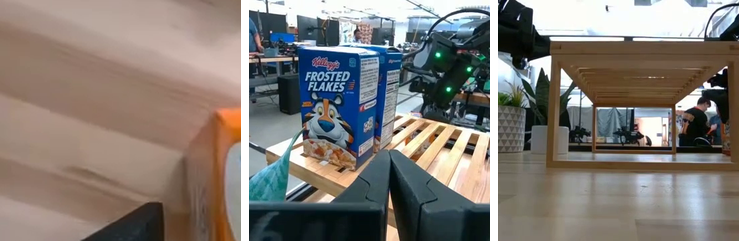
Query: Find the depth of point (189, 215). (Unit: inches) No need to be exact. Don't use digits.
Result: eight inches
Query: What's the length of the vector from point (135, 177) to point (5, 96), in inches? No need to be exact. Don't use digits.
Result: three inches
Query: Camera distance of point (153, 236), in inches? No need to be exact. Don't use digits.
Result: four inches
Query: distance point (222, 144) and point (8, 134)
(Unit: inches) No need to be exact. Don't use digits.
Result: six inches
